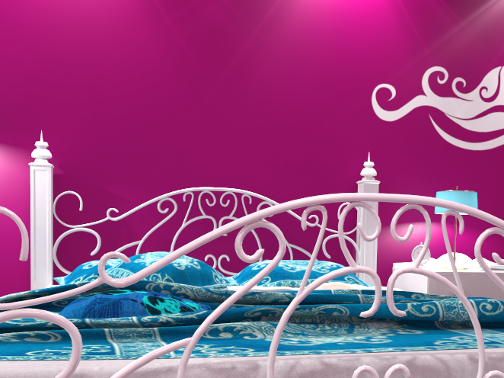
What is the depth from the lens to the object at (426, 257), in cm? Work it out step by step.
Edge pixels: (414, 246), (427, 262)
Real size across the view ≈ 10.7 cm
Size in the image = √((427 − 414)² + (262 − 246)²) = 21 px
Focal length ≈ 680 px
Distance = focal length × real size / size in the image = 680 × 10.7 / 21 = 346.5 cm
